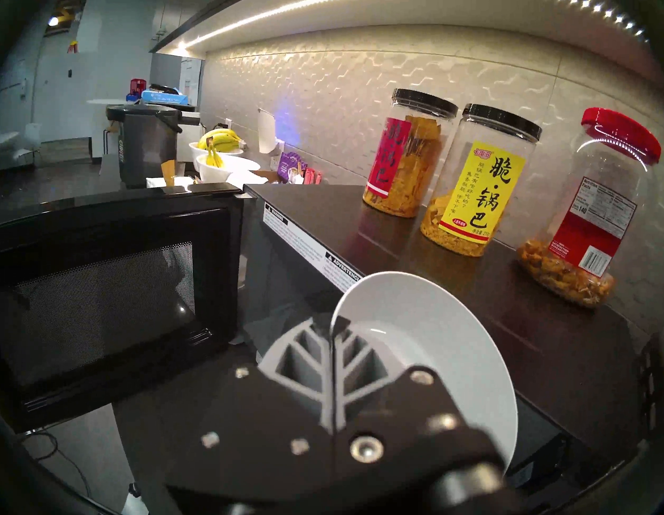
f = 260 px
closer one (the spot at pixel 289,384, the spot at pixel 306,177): spot at pixel 289,384
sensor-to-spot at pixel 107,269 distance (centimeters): 25.6
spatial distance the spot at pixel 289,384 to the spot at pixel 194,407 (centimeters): 39.7
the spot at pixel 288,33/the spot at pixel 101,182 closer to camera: spot at pixel 288,33
